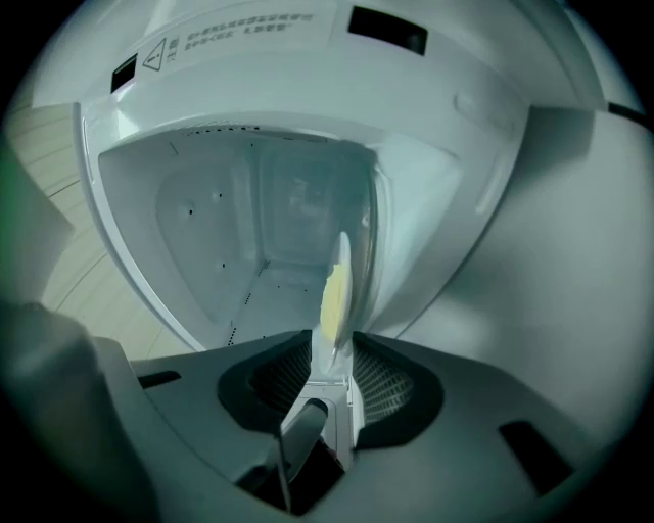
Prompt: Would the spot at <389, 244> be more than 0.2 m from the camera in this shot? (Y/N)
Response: N.

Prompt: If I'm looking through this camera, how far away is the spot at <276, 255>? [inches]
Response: About 15.0 in from the camera.

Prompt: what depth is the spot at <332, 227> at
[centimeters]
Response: Roughly 33.4 cm.

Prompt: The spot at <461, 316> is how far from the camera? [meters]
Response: The depth is 0.075 m.

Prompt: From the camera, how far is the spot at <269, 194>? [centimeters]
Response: Its depth is about 28.7 cm.

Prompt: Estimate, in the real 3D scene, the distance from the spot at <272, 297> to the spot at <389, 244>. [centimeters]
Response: My estimate is 29.0 cm.

